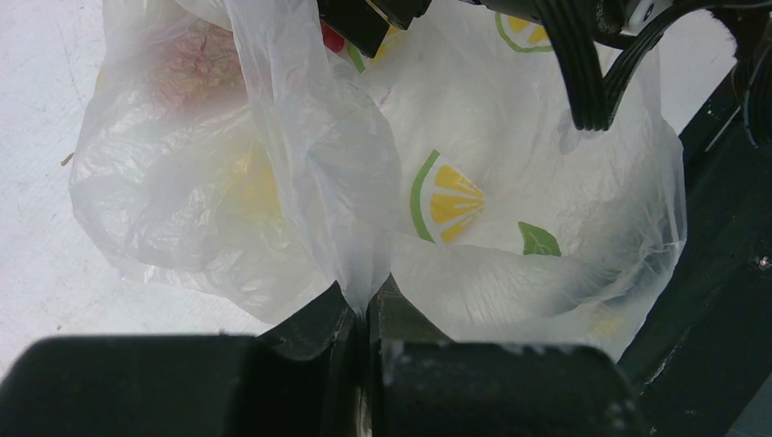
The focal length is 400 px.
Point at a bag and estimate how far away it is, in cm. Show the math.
Pixel: (511, 127)
Edges: (84, 130), (683, 195)
Span in pixels = sqrt((683 - 84)^2 + (195 - 130)^2) = 603 px
Actual span ≈ 44.3 cm
Depth = focal length * actual span / span in pixels = 400 * 44.3 / 603 = 29.4 cm
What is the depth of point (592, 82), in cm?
13.3
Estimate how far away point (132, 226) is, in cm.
27.7
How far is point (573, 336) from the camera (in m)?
0.27
